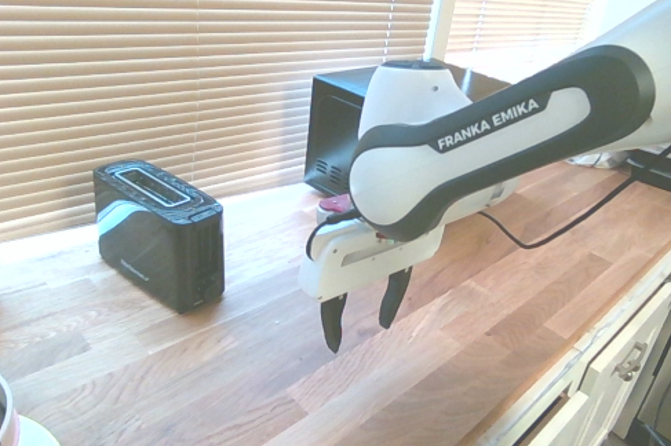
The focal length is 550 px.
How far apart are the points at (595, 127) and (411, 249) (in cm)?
35.0
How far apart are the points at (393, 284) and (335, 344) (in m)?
0.103
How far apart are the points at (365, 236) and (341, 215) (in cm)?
3.8
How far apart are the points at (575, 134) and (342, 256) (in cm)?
29.9
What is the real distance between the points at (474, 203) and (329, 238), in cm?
16.2
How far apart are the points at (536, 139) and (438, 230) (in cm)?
32.7
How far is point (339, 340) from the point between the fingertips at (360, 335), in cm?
5.1
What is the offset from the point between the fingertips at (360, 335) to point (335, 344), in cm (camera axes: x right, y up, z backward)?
-2.6, 0.1, 4.7
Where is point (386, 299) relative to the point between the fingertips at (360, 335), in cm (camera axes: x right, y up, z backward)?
3.3, 4.2, -1.4
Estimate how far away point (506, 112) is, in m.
0.379
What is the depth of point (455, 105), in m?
0.521
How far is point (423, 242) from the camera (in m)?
0.676
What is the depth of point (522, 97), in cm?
37.2
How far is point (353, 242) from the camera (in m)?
0.579
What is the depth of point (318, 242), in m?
0.563
